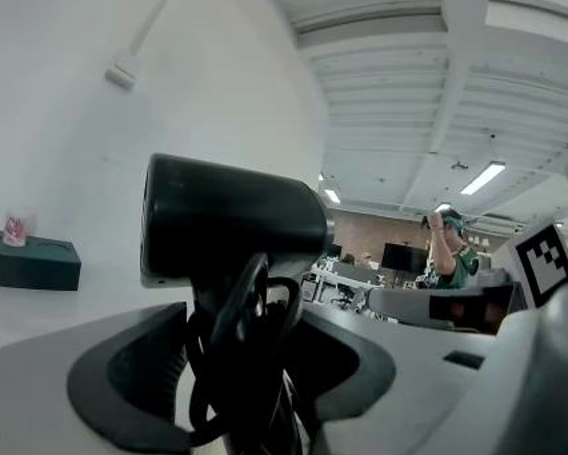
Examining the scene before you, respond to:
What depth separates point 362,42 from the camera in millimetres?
1129

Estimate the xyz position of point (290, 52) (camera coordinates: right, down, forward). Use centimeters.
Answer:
(11.4, -126.9, 119.8)

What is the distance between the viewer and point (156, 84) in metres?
0.454

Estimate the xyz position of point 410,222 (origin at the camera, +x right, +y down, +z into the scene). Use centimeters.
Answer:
(336.0, -8.7, 523.1)

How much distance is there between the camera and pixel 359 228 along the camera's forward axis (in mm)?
5738

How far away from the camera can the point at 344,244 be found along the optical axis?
19.114ft

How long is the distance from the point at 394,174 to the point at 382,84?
242.6cm

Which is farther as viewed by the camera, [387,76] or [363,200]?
[363,200]

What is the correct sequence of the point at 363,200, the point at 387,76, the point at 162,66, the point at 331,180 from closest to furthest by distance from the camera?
the point at 162,66
the point at 387,76
the point at 331,180
the point at 363,200

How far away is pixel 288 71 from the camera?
1212 millimetres

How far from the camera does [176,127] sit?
563 millimetres

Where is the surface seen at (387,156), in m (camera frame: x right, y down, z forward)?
(1.758, -1.122, 3.215)

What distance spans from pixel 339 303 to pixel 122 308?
14.549 ft

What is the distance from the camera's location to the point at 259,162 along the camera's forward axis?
1062 mm

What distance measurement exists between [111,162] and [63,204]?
175 mm

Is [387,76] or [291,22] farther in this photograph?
[387,76]

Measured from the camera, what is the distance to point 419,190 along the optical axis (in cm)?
396.9

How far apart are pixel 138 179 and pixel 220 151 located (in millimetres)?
388

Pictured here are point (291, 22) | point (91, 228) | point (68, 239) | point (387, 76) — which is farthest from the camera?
point (387, 76)

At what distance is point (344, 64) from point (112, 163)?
2.063m

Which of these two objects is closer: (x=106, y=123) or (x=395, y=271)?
(x=106, y=123)

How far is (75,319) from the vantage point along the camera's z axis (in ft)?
1.196

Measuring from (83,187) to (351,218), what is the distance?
6013 mm
